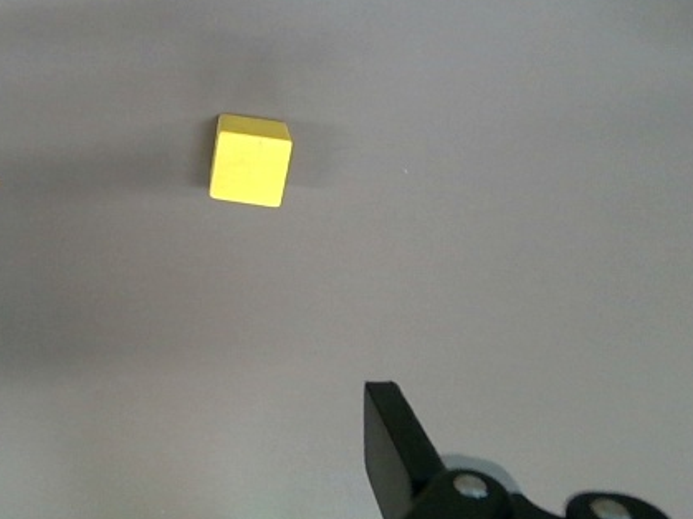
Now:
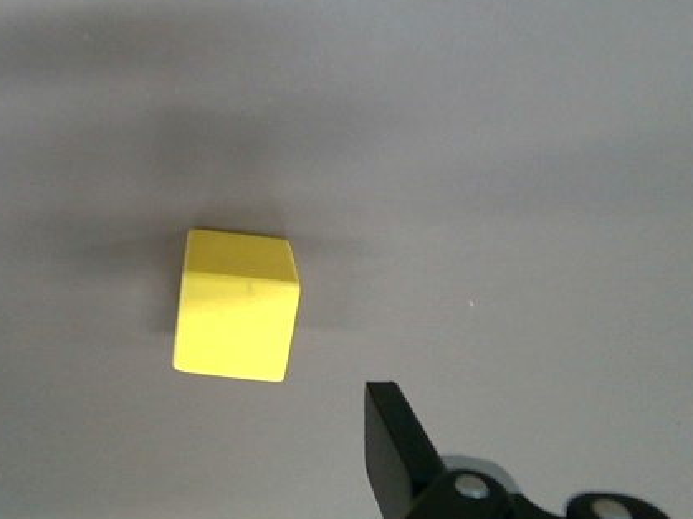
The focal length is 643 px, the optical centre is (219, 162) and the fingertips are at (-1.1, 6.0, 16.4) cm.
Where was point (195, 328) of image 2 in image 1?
[224, 169]
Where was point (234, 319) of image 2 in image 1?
[249, 163]
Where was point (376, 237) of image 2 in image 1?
[349, 123]
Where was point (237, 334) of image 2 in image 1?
[250, 173]
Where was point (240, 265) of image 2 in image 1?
[253, 130]
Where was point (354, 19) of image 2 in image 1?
out of view
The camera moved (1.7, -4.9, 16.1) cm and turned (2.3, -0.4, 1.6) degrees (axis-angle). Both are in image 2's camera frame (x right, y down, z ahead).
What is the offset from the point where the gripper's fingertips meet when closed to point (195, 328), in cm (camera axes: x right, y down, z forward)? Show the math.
Match in image 1: (224, 169)
Lens distortion: small
With the camera's turn undone = (224, 169) rotated by (-2.3, 0.4, -1.6) degrees = (229, 195)
Parallax in y = 195 - 328 = -133 px
Pixels from centre = 195 - 162 = 33 px
Depth = (focal length * move down - pixels from centre * move ahead) / parallax = (643 * (-4.9) - 33 * 16.1) / (-133) = (-3150.7 - 531.3) / (-133) = -3682 / (-133) = 27.7 cm
Right of the camera = (x - centre x) * depth / focal length = (195 - 219) * 27.7 / 643 = -1.0 cm
Down from the camera = (y - centre y) * depth / focal length = (328 - 162) * 27.7 / 643 = 7.2 cm
Offset = (right, down, depth) - fingertips = (-1.0, 7.2, 27.7) - (-1.1, 6.0, 16.4) = (0.1, 1.2, 11.3) cm
Between the fingers? no
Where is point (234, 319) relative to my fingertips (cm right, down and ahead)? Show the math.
Match in image 1: (249, 163)
Lens distortion: small
With the camera's turn undone = (249, 163) rotated by (-2.3, 0.4, -1.6) degrees = (254, 188)
Parallax in y = 188 - 319 = -131 px
Pixels from centre = 188 - 162 = 26 px
Depth = (focal length * move down - pixels from centre * move ahead) / parallax = (643 * (-4.9) - 26 * 16.1) / (-131) = (-3150.7 - 418.6) / (-131) = -3569.3 / (-131) = 27.2 cm
Right of the camera = (x - centre x) * depth / focal length = (234 - 219) * 27.2 / 643 = 0.6 cm
Down from the camera = (y - centre y) * depth / focal length = (319 - 162) * 27.2 / 643 = 6.6 cm
Offset = (right, down, depth) - fingertips = (0.6, 6.6, 27.2) - (-1.1, 6.0, 16.4) = (1.7, 0.6, 10.8) cm
Between the fingers? no
